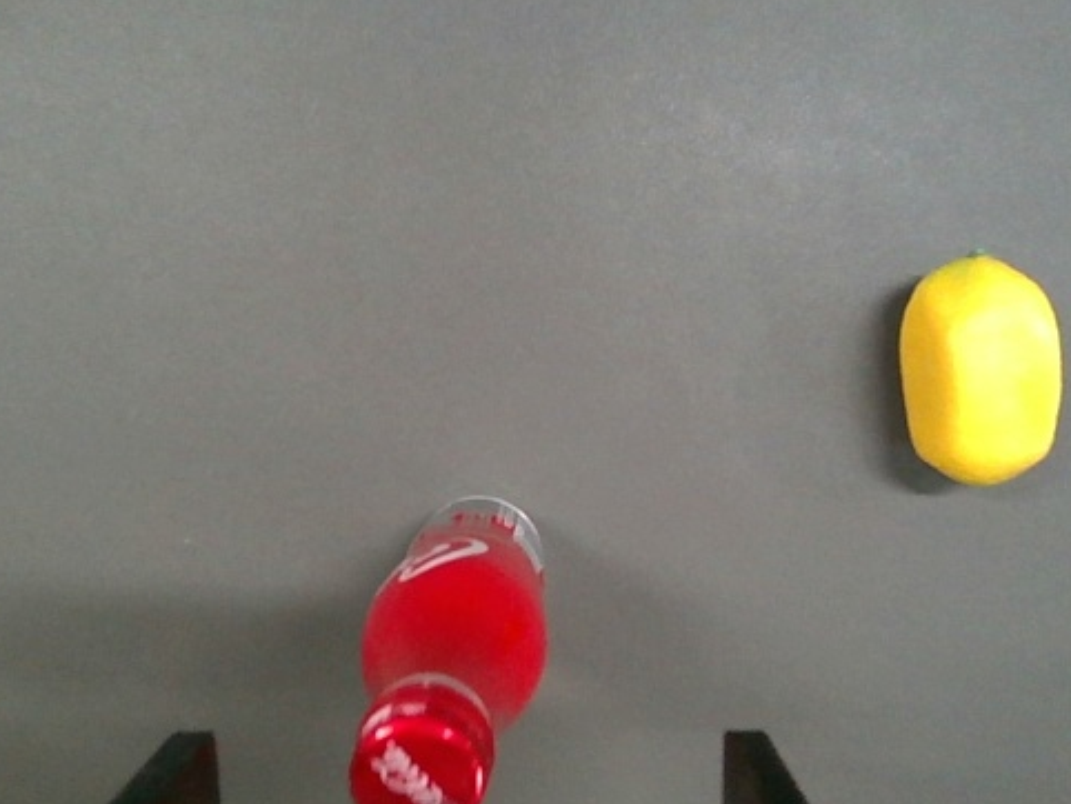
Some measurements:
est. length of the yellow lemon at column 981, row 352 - 0.08 m
